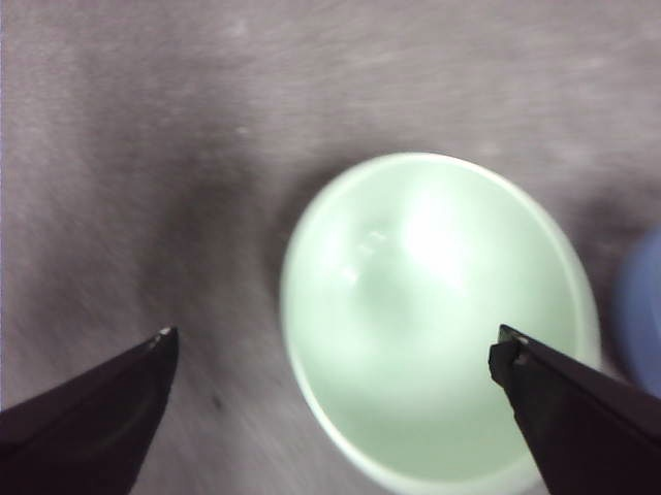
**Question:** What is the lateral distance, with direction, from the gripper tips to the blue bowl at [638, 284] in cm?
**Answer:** Right 15.7 cm.

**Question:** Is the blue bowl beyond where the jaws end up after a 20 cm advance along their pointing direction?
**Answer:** No.

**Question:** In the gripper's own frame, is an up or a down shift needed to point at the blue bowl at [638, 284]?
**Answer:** Down.

